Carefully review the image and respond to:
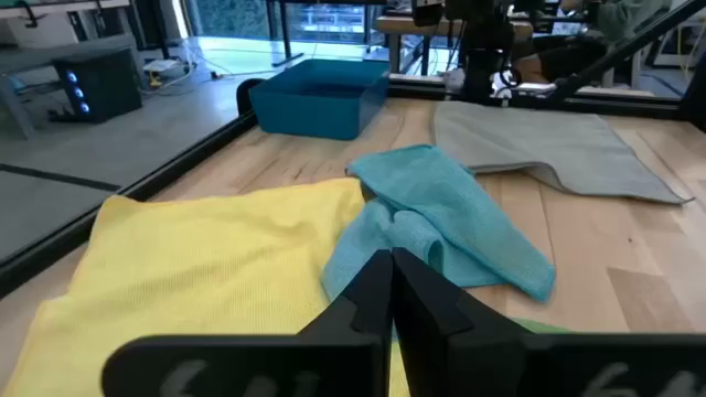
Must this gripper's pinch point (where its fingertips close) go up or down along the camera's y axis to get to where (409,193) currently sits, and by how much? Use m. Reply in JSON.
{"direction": "up", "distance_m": 0.028}

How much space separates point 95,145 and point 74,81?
2.106 ft

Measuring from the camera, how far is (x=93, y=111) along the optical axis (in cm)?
294.0

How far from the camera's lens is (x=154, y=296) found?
29.7cm

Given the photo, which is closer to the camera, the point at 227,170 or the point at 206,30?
the point at 227,170

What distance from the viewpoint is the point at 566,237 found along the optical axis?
355 mm

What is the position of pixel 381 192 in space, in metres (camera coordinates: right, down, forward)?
(0.027, -0.011, 0.384)

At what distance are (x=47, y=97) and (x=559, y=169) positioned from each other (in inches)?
158.14

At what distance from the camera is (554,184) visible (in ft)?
1.42

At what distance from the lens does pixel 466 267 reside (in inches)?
12.37

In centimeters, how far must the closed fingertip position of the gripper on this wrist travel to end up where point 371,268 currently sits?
2.1

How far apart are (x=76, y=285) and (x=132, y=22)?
4.85 meters

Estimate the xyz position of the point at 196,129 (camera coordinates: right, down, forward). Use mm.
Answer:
(-1292, -592, 2886)

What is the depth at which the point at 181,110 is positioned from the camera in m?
3.24

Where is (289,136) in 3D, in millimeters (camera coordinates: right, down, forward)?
(-108, -107, 578)

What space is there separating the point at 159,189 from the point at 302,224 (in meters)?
0.20

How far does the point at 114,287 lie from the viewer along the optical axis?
0.30 m

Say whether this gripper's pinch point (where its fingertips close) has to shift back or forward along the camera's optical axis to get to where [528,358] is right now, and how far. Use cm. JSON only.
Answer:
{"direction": "back", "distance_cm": 7.4}

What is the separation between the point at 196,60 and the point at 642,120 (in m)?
4.86

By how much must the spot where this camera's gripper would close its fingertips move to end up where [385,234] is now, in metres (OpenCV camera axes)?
(0.015, 0.008, 0.197)

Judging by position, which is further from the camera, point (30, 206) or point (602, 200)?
point (30, 206)

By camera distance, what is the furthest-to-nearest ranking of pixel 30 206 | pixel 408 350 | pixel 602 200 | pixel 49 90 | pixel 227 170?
pixel 49 90 → pixel 30 206 → pixel 227 170 → pixel 602 200 → pixel 408 350

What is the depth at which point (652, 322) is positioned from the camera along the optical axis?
26.9 cm

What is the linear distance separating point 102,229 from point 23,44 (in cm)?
336.2

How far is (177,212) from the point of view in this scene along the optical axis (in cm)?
40.0

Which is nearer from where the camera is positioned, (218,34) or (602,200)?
(602,200)

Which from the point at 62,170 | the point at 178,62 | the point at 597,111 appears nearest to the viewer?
the point at 597,111
